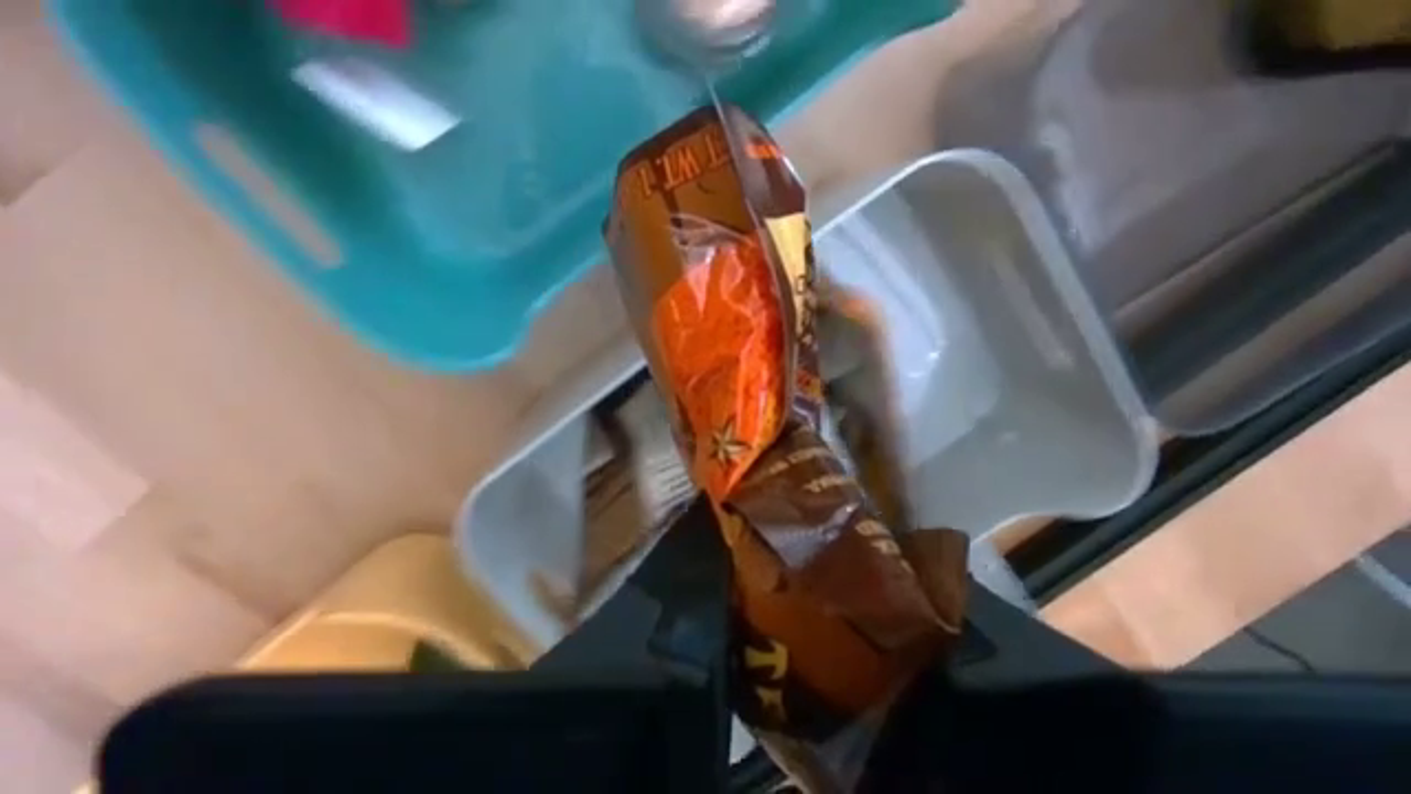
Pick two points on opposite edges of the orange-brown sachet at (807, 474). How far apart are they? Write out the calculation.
True size ≈ 7.2 cm
Edges: (708, 109), (872, 709)
Size in the image = sqrt((872 - 708)^2 + (709 - 109)^2) = 622 px
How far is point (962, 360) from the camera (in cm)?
29.4
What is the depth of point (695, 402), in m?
0.088
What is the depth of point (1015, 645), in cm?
6.1
